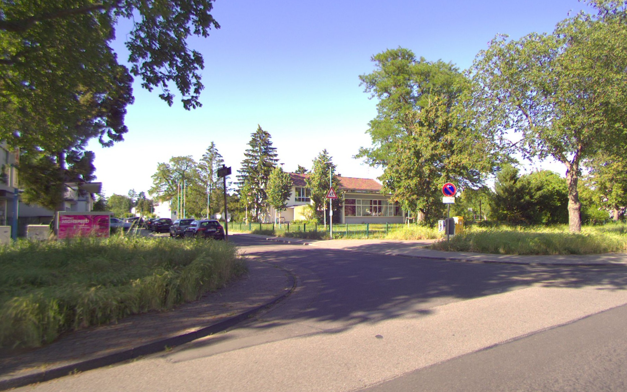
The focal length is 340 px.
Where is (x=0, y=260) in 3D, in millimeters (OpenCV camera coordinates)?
(-6755, 1348, 7455)

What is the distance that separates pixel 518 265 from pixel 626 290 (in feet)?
11.0

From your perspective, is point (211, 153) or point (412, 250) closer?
point (412, 250)

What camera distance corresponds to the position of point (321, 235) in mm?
21402

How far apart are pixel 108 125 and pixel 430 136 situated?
65.4 ft

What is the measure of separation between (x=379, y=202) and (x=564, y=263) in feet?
131

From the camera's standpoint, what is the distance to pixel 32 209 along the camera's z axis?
82.5 feet

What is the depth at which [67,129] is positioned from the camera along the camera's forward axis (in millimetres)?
10047

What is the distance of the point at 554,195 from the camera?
1176 inches

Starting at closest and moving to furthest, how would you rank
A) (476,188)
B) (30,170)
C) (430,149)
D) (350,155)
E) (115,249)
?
(115,249) → (30,170) → (430,149) → (350,155) → (476,188)

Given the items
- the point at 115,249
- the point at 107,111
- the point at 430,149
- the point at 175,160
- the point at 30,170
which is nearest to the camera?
the point at 115,249

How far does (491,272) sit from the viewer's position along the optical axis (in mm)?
8349

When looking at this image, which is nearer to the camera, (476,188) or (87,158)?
(87,158)

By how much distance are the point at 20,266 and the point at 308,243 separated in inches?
507

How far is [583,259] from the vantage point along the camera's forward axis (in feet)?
35.0

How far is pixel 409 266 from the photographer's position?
31.0 ft

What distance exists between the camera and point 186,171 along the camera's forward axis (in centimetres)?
7371

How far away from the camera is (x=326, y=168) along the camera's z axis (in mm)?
30866

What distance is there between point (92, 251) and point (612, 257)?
15.7m

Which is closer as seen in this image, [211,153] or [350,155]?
[350,155]

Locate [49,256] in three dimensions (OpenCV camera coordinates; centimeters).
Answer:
(-582, 128, 758)

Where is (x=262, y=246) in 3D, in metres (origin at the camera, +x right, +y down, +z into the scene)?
(-2.38, 2.30, 16.04)

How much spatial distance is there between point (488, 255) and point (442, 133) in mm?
12935
